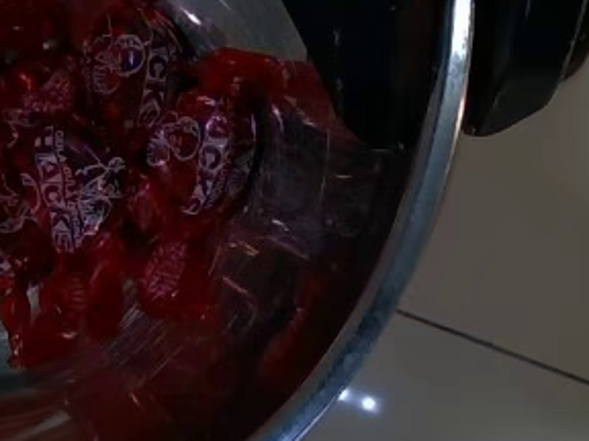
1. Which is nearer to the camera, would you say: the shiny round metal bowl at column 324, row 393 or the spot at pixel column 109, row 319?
That would be the shiny round metal bowl at column 324, row 393.
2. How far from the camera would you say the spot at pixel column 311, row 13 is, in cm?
Depth: 7.5 centimeters.
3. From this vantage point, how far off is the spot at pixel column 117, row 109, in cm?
Depth: 17.3 centimeters.
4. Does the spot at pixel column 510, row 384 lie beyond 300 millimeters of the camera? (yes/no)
yes
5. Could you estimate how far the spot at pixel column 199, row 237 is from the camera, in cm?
Looks like 15.6 centimeters.
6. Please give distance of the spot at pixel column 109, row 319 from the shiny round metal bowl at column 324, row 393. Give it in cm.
Just about 7.1 centimeters.
